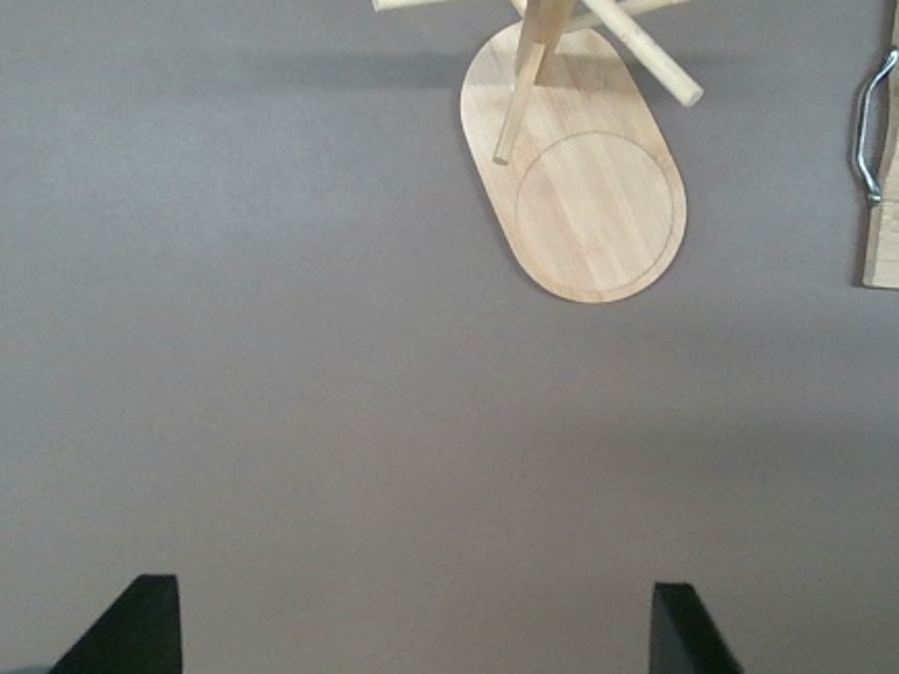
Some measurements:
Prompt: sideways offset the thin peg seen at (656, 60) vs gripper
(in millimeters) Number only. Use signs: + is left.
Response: -90

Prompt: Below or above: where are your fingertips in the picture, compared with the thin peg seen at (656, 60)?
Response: Below.

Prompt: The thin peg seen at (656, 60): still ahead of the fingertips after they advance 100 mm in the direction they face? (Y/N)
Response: Y.

